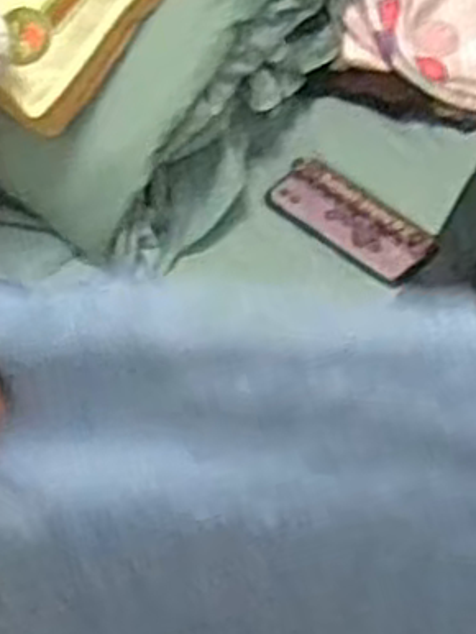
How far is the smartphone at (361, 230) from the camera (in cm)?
105.5
